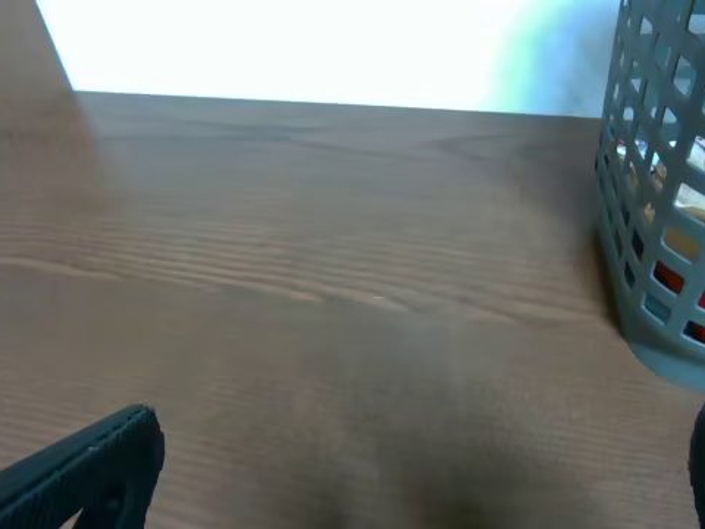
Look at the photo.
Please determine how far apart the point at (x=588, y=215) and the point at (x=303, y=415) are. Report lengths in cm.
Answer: About 29.8 centimeters
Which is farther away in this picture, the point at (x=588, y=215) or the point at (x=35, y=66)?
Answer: The point at (x=35, y=66)
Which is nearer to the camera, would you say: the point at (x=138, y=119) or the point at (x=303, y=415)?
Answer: The point at (x=303, y=415)
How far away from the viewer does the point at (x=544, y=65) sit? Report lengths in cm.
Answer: About 53.7 centimeters
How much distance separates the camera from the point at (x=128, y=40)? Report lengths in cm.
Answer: About 63.5 centimeters
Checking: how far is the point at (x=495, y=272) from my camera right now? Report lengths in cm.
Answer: About 35.4 centimeters
